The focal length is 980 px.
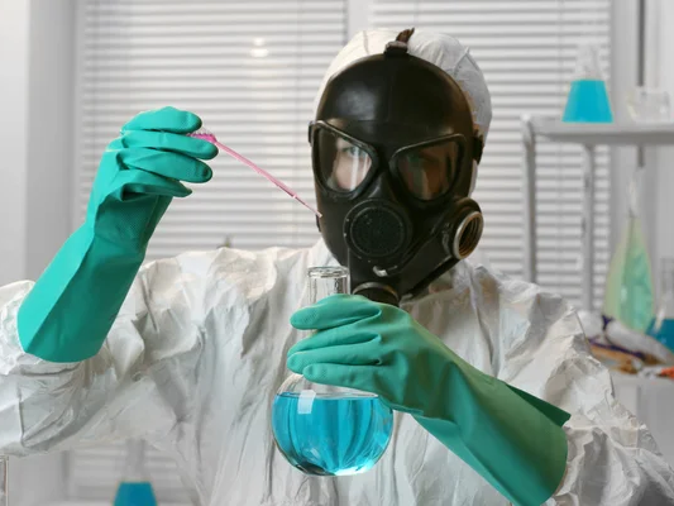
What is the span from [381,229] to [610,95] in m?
1.80

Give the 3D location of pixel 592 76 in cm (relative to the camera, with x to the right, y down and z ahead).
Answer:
(63, -44, 244)

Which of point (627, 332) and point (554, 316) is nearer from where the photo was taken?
point (554, 316)

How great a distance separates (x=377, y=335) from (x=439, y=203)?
41 cm

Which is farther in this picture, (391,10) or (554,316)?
(391,10)

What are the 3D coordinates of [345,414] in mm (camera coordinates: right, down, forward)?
(9, 172, 1047)

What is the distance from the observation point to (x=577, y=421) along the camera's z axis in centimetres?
145

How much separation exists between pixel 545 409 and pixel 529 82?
191 centimetres

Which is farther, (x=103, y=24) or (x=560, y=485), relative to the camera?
(x=103, y=24)

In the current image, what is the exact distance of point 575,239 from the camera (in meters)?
3.03

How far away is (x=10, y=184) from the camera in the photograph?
2.78 metres

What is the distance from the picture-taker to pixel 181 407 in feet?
5.29

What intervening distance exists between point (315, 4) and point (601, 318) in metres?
1.37

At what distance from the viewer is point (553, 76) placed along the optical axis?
3.06 meters

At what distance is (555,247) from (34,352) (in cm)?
203

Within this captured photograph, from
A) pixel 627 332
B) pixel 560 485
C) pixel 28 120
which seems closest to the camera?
pixel 560 485

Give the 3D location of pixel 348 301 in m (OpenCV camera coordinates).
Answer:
(0.01, 0.05, 1.10)

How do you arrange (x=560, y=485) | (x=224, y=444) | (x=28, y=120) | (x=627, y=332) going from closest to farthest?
(x=560, y=485)
(x=224, y=444)
(x=627, y=332)
(x=28, y=120)

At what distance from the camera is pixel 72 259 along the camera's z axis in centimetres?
131

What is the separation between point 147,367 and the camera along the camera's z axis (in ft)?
5.12

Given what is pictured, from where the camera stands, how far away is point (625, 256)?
2586mm

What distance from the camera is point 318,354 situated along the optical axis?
1082mm

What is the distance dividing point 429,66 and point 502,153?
5.14 feet
